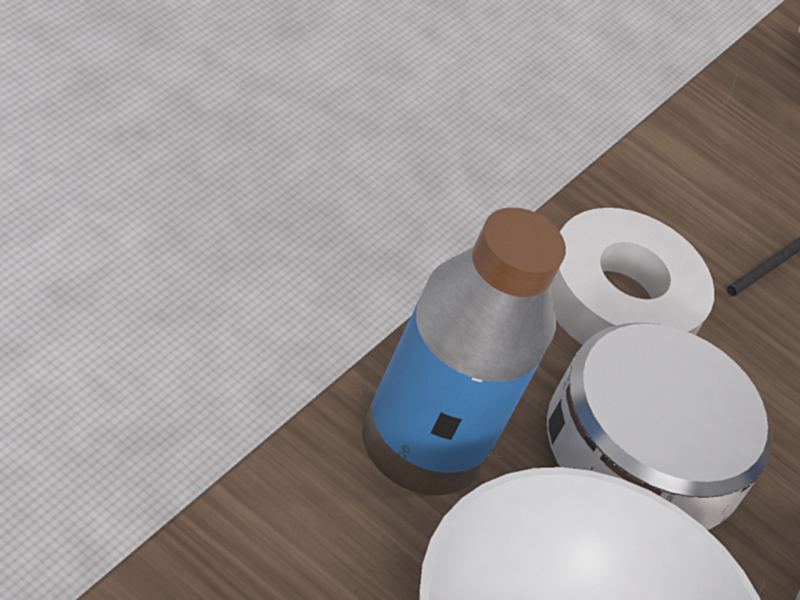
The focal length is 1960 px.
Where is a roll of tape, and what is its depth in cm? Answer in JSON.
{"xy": [637, 259], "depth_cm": 84.5}
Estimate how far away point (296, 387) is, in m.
1.87
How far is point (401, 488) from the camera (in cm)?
74.0
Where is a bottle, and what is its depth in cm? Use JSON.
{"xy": [466, 356], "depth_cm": 68.4}
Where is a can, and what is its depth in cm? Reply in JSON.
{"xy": [662, 418], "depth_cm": 75.4}
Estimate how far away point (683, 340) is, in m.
0.79
